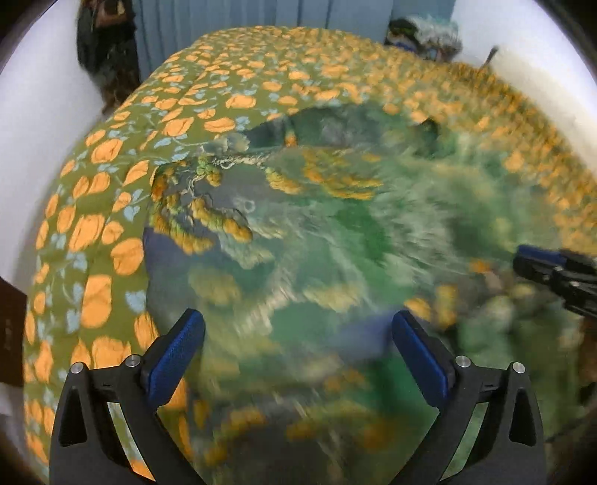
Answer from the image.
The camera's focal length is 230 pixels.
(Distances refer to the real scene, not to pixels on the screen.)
line length point 387,95 to point 149,143: 46.4 cm
line length point 141,314 to point 290,432: 13.0 cm
line length point 237,276 to point 129,102: 45.1 cm
distance from camera to point 105,168: 20.8 cm
measured depth of point 290,432: 9.9 cm
point 149,143 depth value: 23.8 cm
distance camera to point 387,95: 39.1 cm
